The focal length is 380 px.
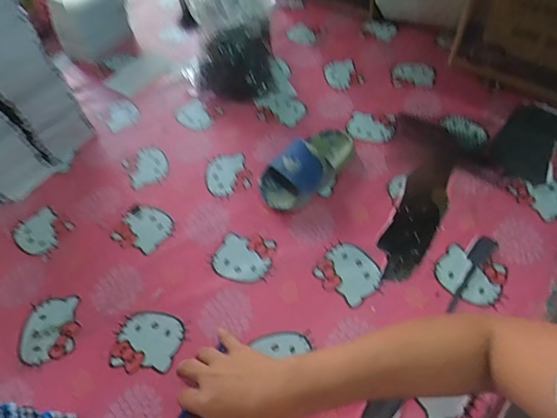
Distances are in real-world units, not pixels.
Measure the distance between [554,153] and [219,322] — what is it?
22.23 inches

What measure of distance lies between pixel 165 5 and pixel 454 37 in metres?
0.69

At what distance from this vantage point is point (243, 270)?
50.5cm

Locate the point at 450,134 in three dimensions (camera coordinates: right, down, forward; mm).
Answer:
(284, -123, 621)

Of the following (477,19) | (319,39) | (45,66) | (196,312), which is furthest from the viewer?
(319,39)

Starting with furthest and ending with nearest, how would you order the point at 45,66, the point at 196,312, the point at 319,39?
the point at 319,39 > the point at 45,66 > the point at 196,312

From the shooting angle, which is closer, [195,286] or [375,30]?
[195,286]

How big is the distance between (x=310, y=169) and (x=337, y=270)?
5.88 inches

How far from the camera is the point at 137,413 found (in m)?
0.41

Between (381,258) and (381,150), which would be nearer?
(381,258)

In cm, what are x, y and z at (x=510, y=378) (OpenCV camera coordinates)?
(18.1, 13.2, 29.3)

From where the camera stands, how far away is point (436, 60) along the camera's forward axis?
77.5 centimetres

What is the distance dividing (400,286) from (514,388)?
7.55 inches

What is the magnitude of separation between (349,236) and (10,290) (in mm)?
467

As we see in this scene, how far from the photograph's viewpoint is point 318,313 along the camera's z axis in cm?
46.5

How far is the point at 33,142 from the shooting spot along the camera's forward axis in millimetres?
587

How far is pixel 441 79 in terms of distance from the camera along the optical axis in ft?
2.57

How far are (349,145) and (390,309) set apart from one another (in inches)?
10.47

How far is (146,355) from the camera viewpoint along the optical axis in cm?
44.9

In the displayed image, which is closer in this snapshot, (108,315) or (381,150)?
(108,315)

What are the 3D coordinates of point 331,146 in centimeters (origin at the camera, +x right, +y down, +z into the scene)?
(8.6, -10.2, 61.1)

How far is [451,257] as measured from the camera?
1.611ft

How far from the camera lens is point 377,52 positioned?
781 millimetres
